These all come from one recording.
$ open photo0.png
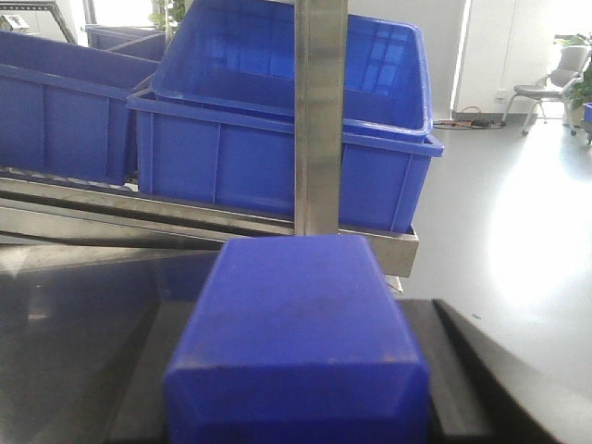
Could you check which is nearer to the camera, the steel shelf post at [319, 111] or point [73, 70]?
the steel shelf post at [319, 111]
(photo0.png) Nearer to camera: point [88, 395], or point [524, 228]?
point [88, 395]
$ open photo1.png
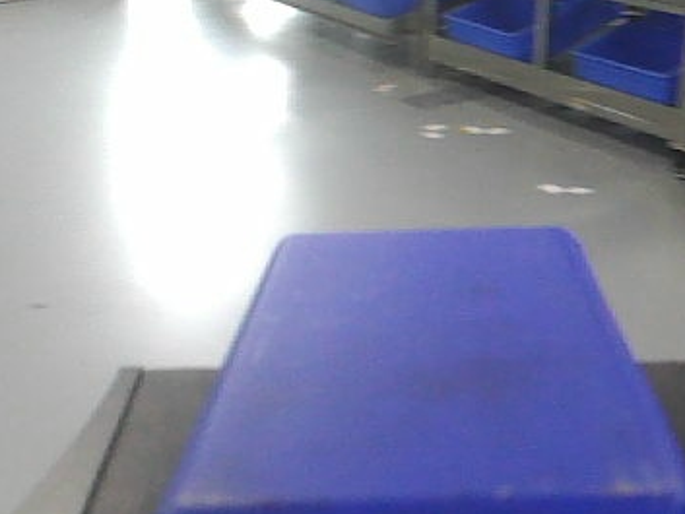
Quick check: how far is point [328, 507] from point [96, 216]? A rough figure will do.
around 250 cm
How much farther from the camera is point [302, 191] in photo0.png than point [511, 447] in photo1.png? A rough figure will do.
60 cm
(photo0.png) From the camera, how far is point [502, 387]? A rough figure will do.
around 7 cm
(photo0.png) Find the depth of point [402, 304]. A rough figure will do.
around 10 cm
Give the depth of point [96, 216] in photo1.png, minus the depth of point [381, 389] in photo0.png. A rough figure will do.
242 cm
